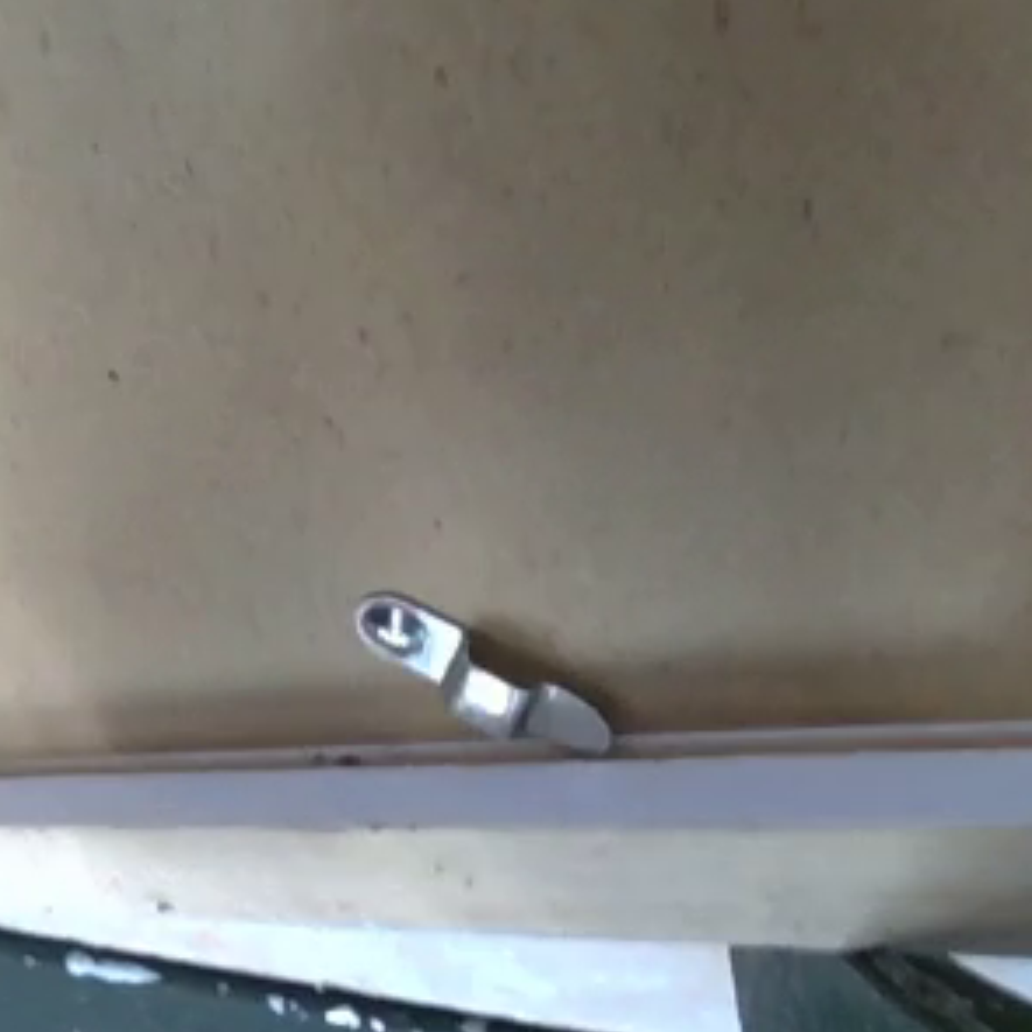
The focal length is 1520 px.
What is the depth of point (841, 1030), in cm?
11.9
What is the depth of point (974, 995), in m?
0.106
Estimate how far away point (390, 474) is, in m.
0.119
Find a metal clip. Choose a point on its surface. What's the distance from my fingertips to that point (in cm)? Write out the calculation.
Where the fingertips would meet: at (335, 881), depth: about 14.9 cm
Metal clip: at (411, 634), depth: about 13.1 cm
Forward = object depth - fingertip depth = 13.1 - 14.9 = -1.8 cm
Right of the fingertips: about 0.7 cm
Down from the fingertips: about -2.4 cm
Straight-line distance = sqrt(forward^2 + right^2 + down^2) = sqrt((-1.8)^2 + 0.7^2 + (-2.4)^2) = 3.1 cm
